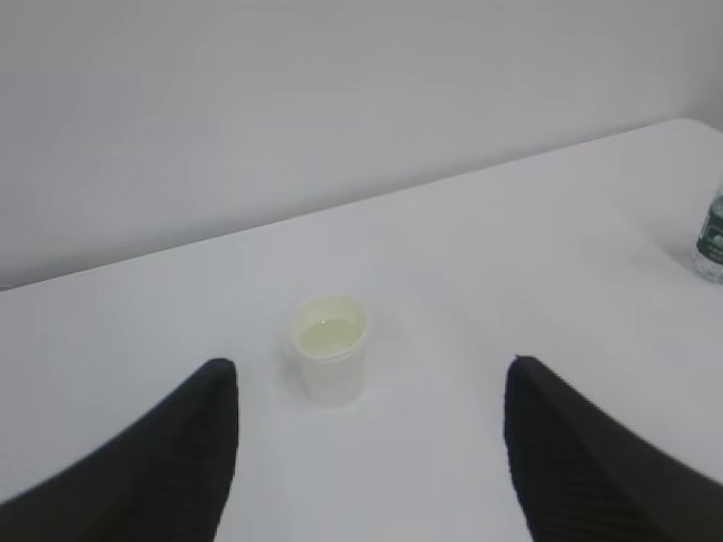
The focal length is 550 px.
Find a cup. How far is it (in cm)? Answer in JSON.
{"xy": [330, 324], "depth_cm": 49.1}
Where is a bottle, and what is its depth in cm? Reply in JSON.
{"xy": [708, 247], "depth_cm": 59.3}
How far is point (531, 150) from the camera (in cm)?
84.7
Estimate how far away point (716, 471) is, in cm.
44.5
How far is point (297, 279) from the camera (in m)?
0.643
